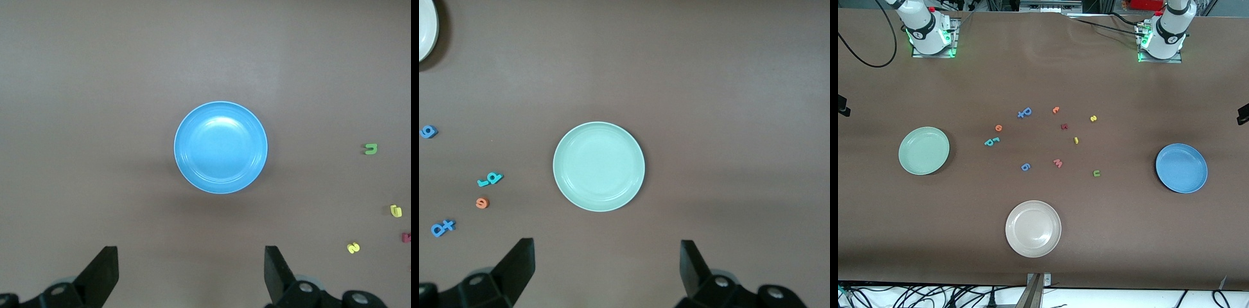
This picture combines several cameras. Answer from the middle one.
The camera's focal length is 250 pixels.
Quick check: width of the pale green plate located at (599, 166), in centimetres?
20.0 centimetres.

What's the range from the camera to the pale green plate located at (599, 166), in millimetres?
552 millimetres.

